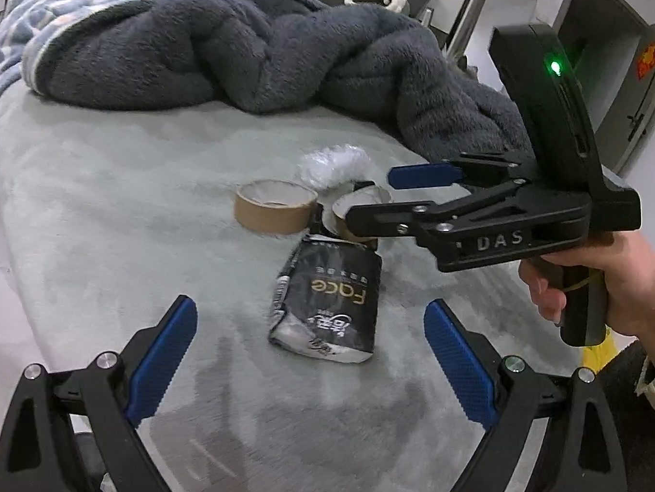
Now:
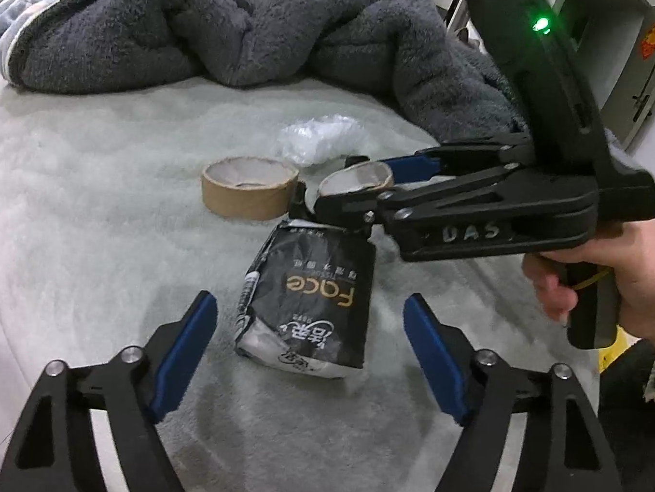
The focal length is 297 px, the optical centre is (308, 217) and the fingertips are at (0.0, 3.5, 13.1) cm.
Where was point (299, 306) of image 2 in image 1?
[323, 303]
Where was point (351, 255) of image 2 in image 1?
[362, 264]
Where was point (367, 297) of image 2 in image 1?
[375, 297]
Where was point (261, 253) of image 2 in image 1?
[290, 261]
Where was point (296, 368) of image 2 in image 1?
[320, 353]
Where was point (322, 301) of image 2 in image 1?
[340, 300]
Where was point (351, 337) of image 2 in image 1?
[364, 327]
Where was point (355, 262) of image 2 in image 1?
[366, 270]
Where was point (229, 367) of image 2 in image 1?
[262, 353]
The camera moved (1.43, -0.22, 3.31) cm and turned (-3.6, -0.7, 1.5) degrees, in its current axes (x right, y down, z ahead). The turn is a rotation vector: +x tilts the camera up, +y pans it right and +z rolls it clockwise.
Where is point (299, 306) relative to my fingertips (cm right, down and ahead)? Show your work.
In image 1: (323, 303)
Lens distortion: small
Without the rotation = (323, 303) rotated by (3.6, 0.7, -1.5) degrees = (328, 283)
Shift in x = 328 - 299 = 29 px
Pixels from centre = 328 - 308 = 20 px
Depth = (focal length · move right - pixels from centre · move ahead) / shift = (297 · 1.43 - 20 · 3.31) / 29 = (424.71 - 66.2) / 29 = 358.51 / 29 = 12.4 cm
Right of the camera = (x - centre x) · depth / focal length = (299 - 308) · 12.4 / 297 = -0.4 cm
Down from the camera = (y - centre y) · depth / focal length = (306 - 217) · 12.4 / 297 = 3.7 cm
Offset = (right, down, depth) - fingertips = (-0.4, 3.7, 12.4) - (0.0, 3.5, 13.1) = (-0.4, 0.2, -0.7) cm
Would closing now pinch that exact spot? yes
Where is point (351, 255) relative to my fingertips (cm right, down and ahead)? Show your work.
In image 1: (362, 264)
Lens distortion: too large to triangulate
Estimated depth ≈ 14.3 cm
Right of the camera = (x - centre x) · depth / focal length = (351 - 308) · 14.3 / 297 = 2.1 cm
Down from the camera = (y - centre y) · depth / focal length = (255 - 217) · 14.3 / 297 = 1.8 cm
Offset = (right, down, depth) - fingertips = (2.1, 1.8, 14.3) - (0.0, 3.5, 13.1) = (2.1, -1.7, 1.2) cm
Would closing now pinch that exact spot? no
